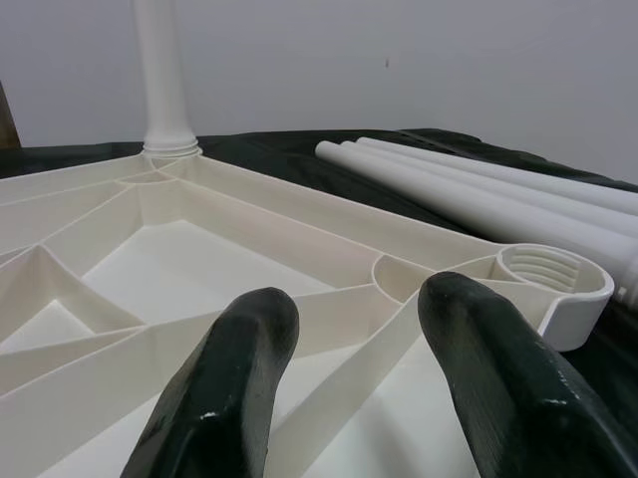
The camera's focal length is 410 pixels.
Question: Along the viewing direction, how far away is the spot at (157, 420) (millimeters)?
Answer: 62 millimeters

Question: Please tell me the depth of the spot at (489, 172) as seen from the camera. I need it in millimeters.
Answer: 361 millimeters

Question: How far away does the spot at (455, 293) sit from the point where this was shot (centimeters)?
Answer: 8.7 centimeters

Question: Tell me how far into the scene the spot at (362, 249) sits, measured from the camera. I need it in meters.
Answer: 0.227 meters

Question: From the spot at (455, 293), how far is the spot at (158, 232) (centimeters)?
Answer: 24.3 centimeters

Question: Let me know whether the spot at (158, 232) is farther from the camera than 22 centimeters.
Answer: yes

